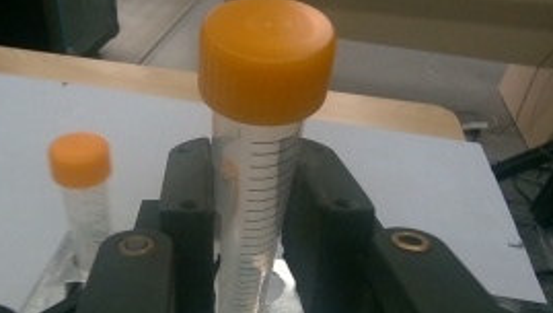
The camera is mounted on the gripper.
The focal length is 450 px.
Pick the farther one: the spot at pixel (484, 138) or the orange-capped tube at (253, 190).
spot at pixel (484, 138)
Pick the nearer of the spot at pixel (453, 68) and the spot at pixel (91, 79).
spot at pixel (91, 79)
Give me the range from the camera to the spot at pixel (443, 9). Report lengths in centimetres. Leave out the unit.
148.0
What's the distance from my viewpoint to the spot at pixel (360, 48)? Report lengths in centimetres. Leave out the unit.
240.7
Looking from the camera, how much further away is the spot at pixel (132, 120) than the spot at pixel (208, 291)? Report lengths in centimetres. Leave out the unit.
32.0
